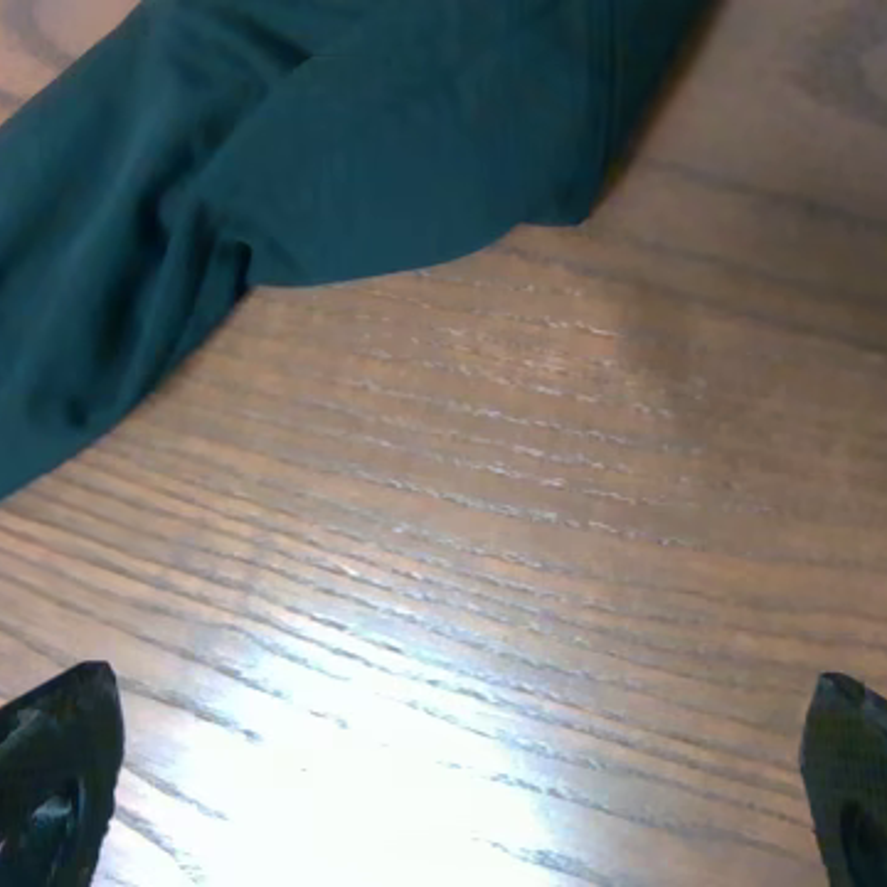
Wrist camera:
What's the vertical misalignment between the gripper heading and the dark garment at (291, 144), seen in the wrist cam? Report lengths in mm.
up: 55 mm

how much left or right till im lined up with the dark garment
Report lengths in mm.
left: 47 mm

